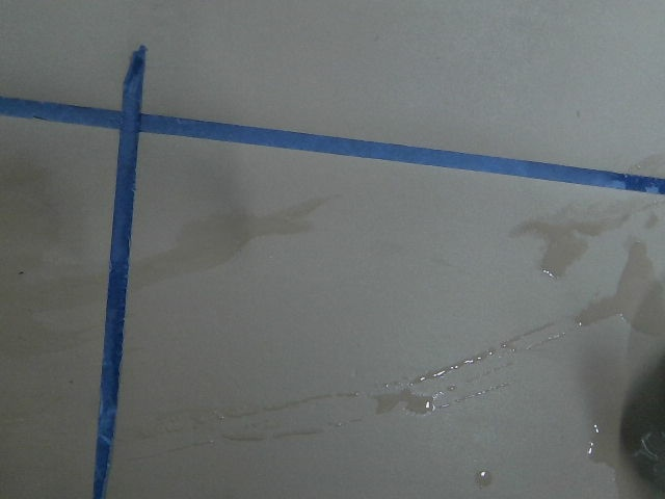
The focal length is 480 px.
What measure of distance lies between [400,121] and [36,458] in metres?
0.285

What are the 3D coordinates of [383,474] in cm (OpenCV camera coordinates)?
(3.2, 13.8, 30.0)

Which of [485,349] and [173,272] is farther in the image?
[485,349]

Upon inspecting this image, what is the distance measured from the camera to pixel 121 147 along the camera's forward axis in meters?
0.268

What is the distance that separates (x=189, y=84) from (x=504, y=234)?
0.208 metres

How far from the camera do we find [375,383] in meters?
0.296

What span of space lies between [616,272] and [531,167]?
9.1 centimetres

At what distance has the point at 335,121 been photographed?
0.931 feet

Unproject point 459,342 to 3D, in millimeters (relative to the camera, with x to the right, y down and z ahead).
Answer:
(79, 56, 302)

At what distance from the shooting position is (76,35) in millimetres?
262

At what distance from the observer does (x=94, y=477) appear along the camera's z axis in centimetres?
27.5

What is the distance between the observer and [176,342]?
278 mm

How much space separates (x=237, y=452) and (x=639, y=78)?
0.344 meters

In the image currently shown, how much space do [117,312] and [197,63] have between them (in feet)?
0.482

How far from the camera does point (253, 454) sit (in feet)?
0.943

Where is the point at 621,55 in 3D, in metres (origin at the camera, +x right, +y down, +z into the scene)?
(0.184, -0.126, 0.307)

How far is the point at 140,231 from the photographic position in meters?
0.272

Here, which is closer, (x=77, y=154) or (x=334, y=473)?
(x=77, y=154)

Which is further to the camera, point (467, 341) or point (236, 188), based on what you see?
point (467, 341)

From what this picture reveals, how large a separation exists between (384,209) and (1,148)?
21.5cm

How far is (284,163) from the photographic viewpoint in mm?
281
